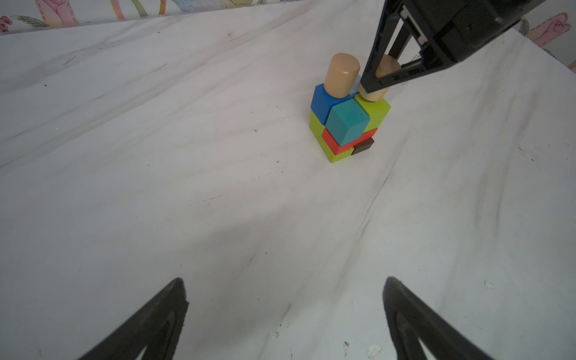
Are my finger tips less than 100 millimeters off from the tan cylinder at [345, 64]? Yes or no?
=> No
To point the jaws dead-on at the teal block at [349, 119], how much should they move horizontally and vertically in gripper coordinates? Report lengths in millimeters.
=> 68 millimeters to the right / 42 millimeters up
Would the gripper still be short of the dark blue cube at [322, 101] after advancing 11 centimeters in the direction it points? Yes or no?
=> Yes
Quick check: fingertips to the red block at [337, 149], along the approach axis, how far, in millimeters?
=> 157 millimeters
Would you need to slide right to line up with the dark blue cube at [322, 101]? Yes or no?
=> Yes
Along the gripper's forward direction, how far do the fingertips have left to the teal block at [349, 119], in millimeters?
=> 146 millimeters
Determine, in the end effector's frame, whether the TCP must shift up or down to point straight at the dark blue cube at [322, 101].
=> Up
